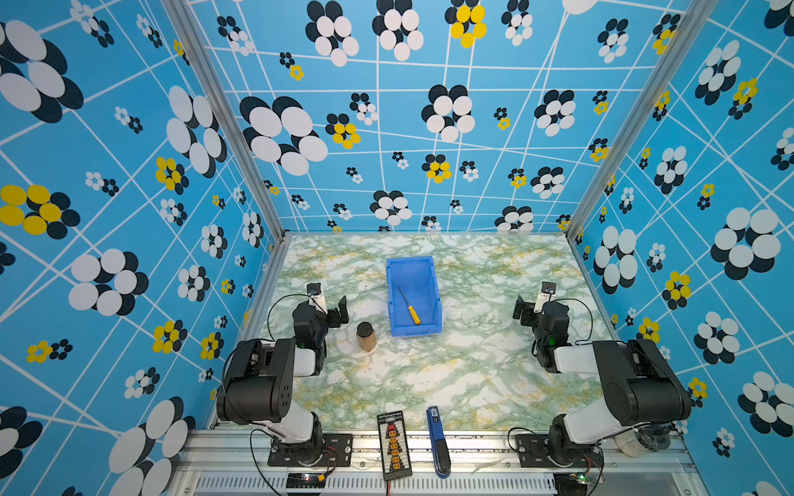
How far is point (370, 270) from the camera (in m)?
1.116
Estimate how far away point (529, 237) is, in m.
1.209
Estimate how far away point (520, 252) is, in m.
1.168
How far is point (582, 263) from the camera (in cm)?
118.7
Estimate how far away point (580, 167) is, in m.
1.022
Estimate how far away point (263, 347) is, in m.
0.536
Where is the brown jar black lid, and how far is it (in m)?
(366, 335), 0.847 m
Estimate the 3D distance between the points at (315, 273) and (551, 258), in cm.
87.9
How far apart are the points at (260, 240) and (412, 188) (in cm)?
60.2
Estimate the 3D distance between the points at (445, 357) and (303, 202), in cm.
76.1
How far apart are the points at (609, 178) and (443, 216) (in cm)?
57.5
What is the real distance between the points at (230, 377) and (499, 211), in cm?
103.2
